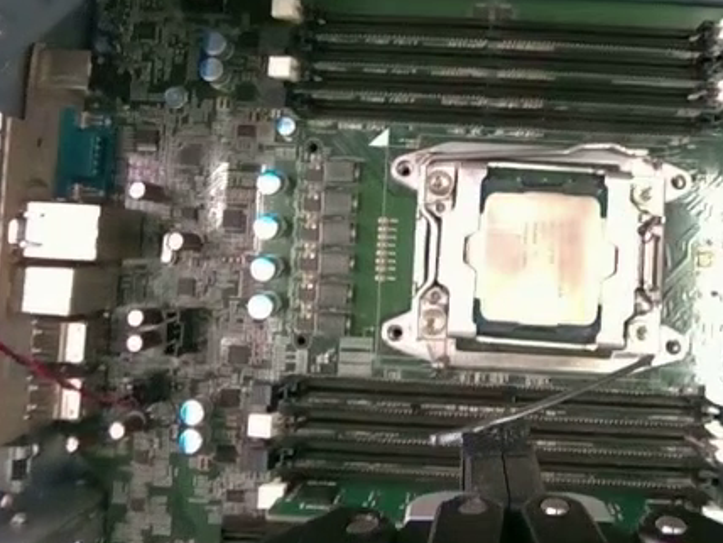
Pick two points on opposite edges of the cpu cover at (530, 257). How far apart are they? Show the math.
Physical size ≈ 8.2 cm
Edge pixels: (418, 254), (663, 261)
Size in pixels = √((663 − 418)² + (261 − 254)²) = 245 px
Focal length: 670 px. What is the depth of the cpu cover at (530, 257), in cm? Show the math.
Distance from the camera = focal length × physical size / size in pixels = 670 × 8.2 / 245 = 22.4 cm
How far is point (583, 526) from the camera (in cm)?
10.5
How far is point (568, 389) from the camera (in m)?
0.224
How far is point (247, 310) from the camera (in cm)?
22.0
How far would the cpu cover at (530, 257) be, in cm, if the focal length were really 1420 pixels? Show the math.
Distance from the camera = focal length × physical size / size in pixels = 1420 × 8.2 / 245 = 47.5 cm
